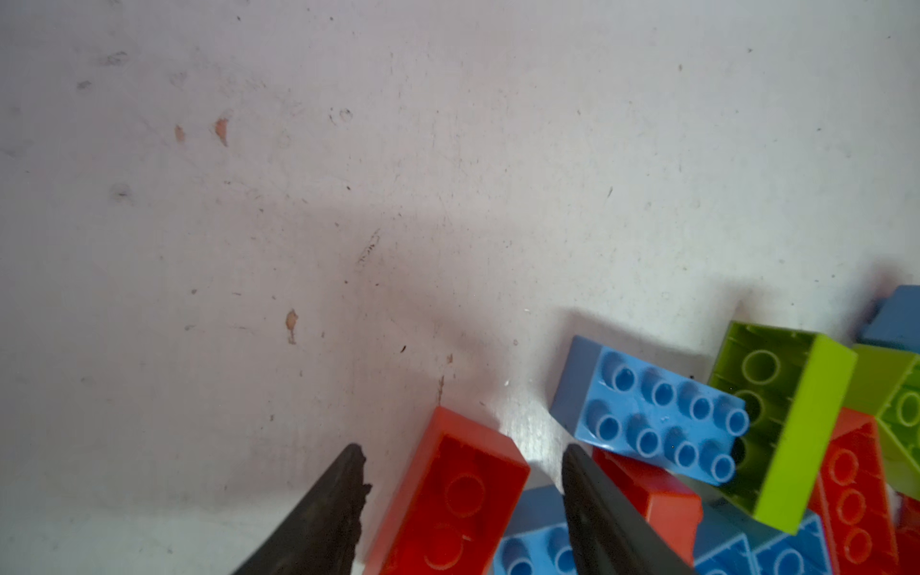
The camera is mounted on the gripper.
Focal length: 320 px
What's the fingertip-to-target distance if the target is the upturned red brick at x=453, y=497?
Distance is 1.4 cm.
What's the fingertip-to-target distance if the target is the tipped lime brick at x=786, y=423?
Distance is 11.3 cm.
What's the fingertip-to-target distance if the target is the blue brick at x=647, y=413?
Distance is 7.0 cm.
